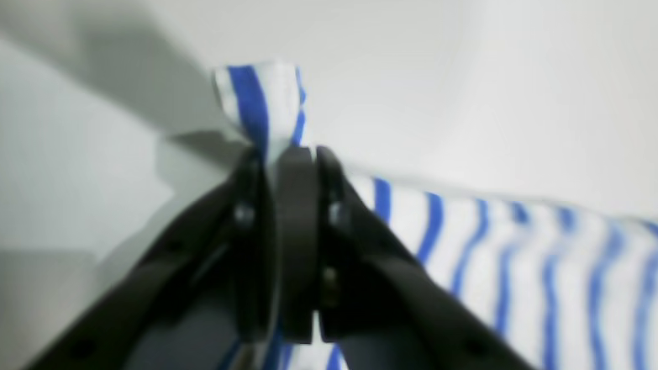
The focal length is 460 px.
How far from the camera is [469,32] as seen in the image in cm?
17.6

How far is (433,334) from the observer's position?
0.07m

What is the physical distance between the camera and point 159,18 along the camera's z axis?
0.522ft

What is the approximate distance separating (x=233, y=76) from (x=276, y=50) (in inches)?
1.98

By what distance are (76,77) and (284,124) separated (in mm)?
87

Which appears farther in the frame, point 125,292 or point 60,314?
point 60,314

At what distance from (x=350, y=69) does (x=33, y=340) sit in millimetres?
142

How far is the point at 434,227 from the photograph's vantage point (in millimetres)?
165

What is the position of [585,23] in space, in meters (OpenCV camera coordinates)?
(0.098, -0.062, 0.186)

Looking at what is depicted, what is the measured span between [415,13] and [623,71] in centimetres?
8.4

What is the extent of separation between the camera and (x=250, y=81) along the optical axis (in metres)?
0.12

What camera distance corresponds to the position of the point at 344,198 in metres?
0.10

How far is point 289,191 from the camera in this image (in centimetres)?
9.6

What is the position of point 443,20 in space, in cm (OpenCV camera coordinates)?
(4.2, -6.1, 17.4)

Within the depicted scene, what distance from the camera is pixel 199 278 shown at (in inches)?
3.06

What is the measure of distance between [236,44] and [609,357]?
0.17 meters

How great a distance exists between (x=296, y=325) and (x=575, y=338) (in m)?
0.12

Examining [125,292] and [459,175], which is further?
[459,175]

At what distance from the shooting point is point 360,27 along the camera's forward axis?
6.65 inches

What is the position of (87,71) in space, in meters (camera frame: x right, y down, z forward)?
(-0.085, -0.040, 0.153)

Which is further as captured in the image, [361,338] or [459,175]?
[459,175]
